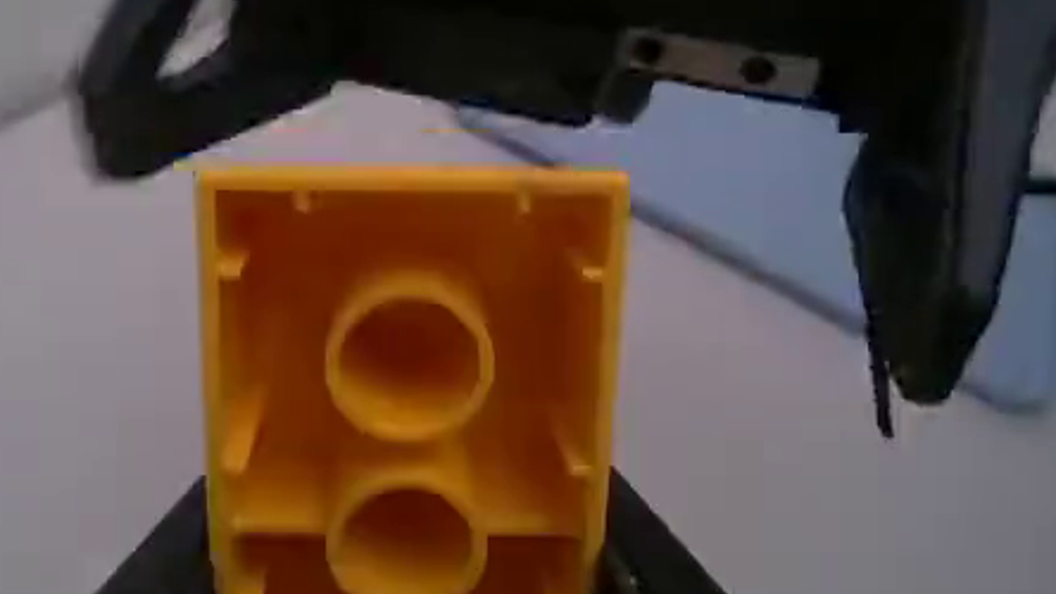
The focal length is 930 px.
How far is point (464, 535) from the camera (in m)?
0.07
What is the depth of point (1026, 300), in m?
0.56
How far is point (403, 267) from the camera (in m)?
0.07
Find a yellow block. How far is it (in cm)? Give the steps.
Pixel: (412, 324)
Endpoints: (208, 455), (607, 455)
Size in pixels = 607 - 208 = 399 px
Physical size ~ 3.0 cm
Depth = focal length * physical size / size in pixels = 930 * 3.0 / 399 = 7.0 cm
